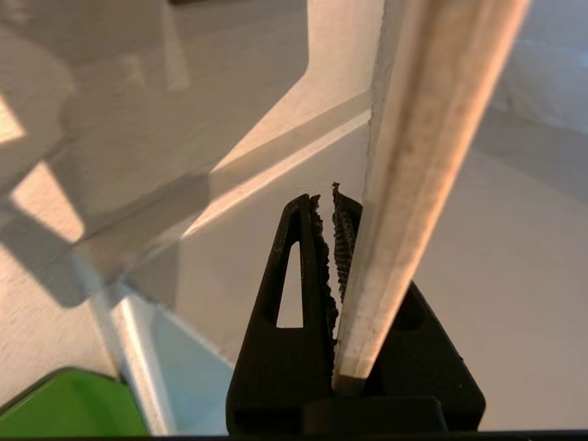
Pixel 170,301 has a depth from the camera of 0.31 metres.
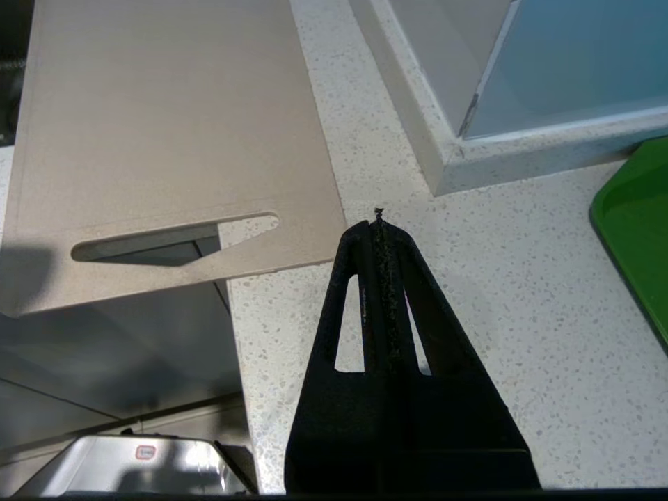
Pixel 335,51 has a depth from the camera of 0.44 metres.
